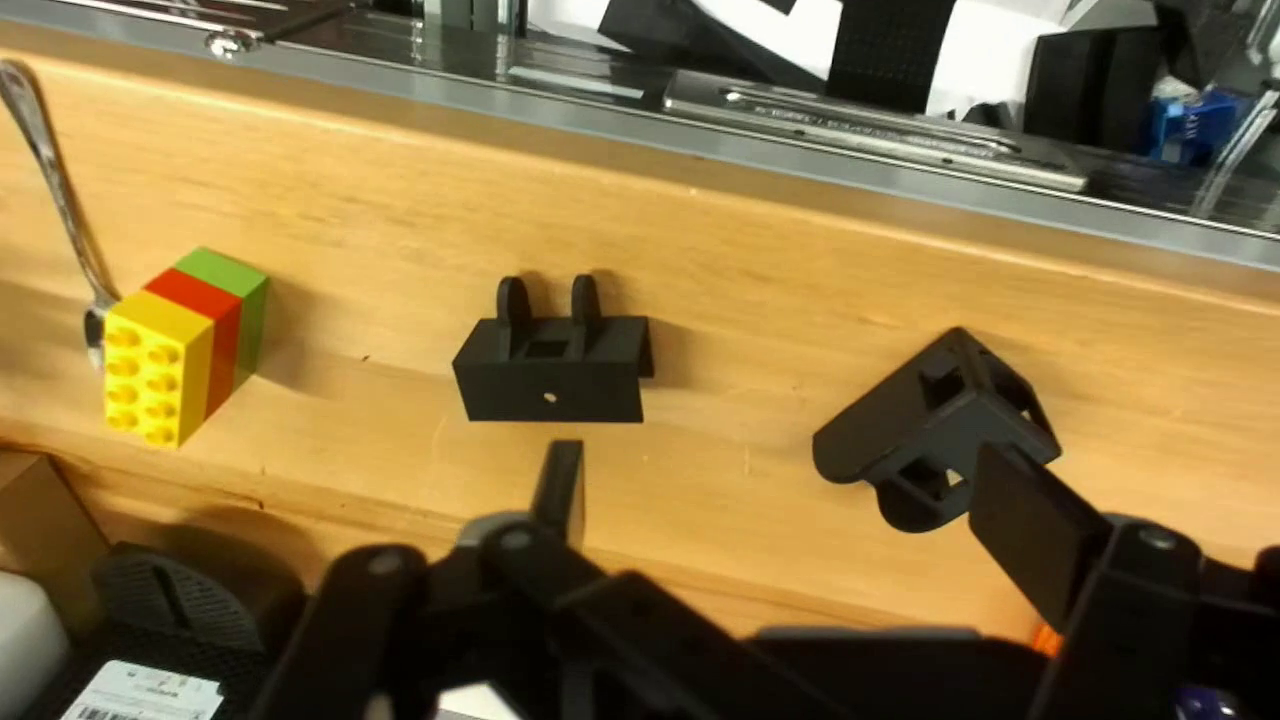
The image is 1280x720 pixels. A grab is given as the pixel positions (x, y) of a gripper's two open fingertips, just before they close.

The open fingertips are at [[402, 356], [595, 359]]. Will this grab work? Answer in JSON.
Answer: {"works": false, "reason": "finger_hits_object"}

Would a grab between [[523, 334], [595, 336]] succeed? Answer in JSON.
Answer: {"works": false, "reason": "too_narrow"}

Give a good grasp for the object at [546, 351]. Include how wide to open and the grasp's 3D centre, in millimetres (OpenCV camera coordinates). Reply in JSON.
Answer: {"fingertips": [[462, 333], [666, 351]], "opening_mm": 90, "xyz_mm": [-35, -9, 316]}

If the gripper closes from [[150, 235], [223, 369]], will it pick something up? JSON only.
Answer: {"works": false, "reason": "finger_hits_object"}

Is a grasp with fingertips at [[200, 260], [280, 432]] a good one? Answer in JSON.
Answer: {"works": false, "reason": "slips"}

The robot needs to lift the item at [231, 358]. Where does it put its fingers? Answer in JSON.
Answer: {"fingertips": [[111, 291], [253, 411]]}

